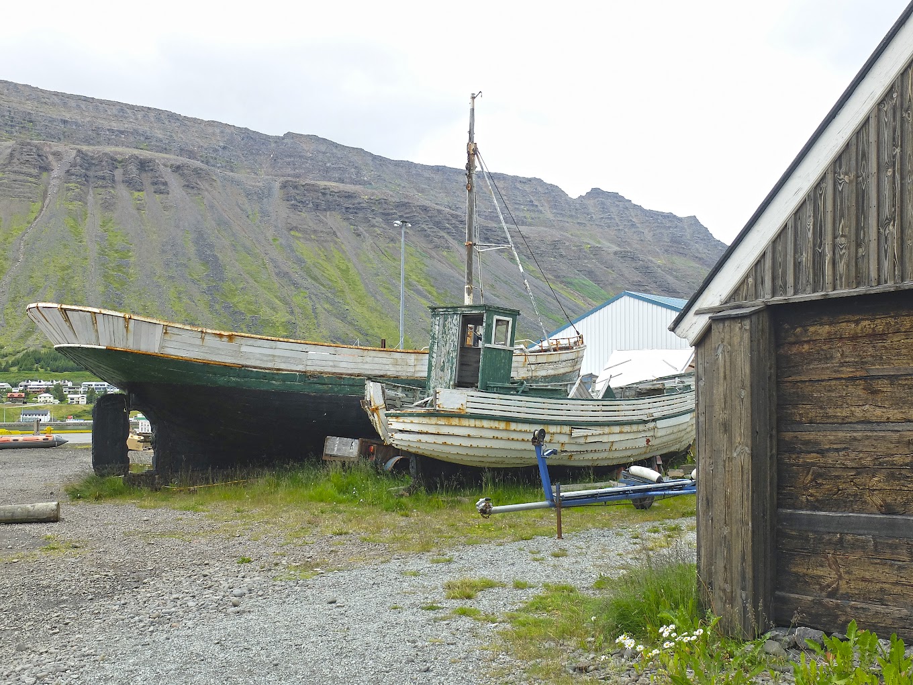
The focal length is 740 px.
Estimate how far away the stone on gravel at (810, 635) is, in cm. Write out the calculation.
Edge pixels: (795, 635), (824, 635)
Actual size ≈ 19.6 cm
Apparent size = 824 - 795 = 29 px
Distance from the camera = focal length × actual size / apparent size = 740 × 19.6 / 29 = 500.1 cm
